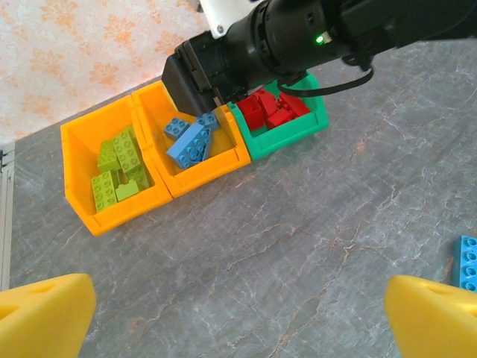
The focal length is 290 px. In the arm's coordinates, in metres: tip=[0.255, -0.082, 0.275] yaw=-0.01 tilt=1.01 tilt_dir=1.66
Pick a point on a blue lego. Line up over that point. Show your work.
Blue lego: at (176, 128)
Spot straight below the gripper: (281, 338)
Error right in the image ≈ -0.143 m
Error up in the image ≈ 0.300 m
Image right, in the arm's axes = (cos(yaw), sin(yaw)) = (cos(-0.01), sin(-0.01)) = (1.000, -0.010)
Image up, in the arm's axes = (-sin(yaw), cos(yaw)) = (0.010, 1.000)
Move = error right × image right + error up × image up = -0.143 × (1.000, -0.010) + 0.300 × (0.010, 1.000) = (-0.140, 0.301) m
New position = tip + move = (0.255, -0.082) + (-0.140, 0.301) = (0.115, 0.219) m
Length of the move = √((-0.140)² + 0.301²) = 0.332 m
Lined up to begin with (within 0.02 m)? 0.332 ≥ 0.02, so no
